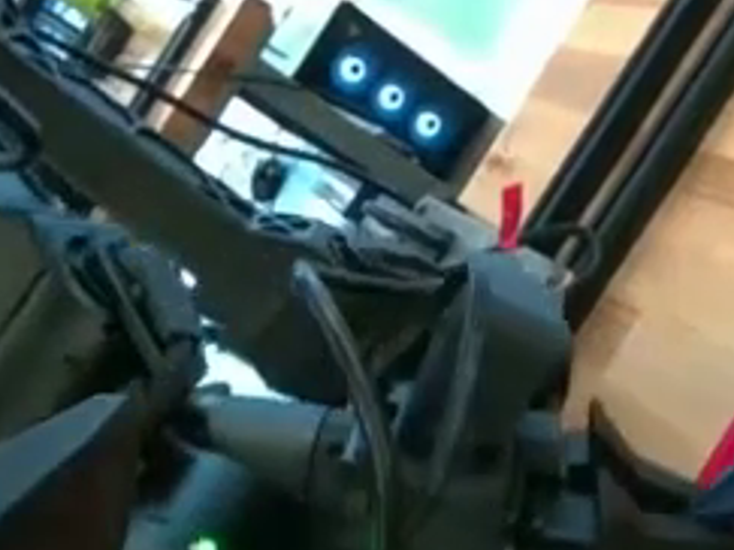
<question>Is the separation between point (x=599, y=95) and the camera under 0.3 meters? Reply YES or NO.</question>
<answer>NO</answer>
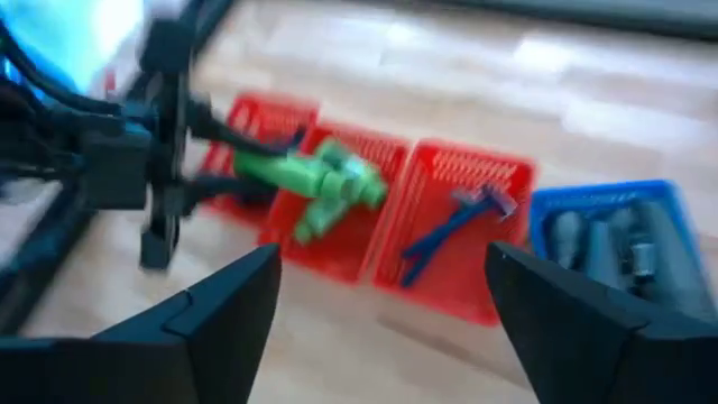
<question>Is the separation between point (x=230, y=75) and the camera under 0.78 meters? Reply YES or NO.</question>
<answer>YES</answer>
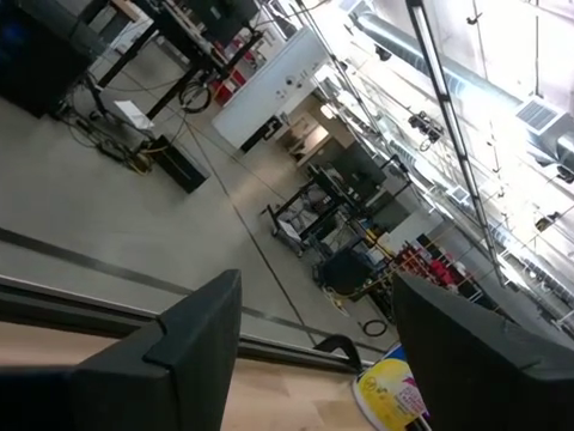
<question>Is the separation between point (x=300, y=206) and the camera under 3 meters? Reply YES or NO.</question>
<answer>NO</answer>
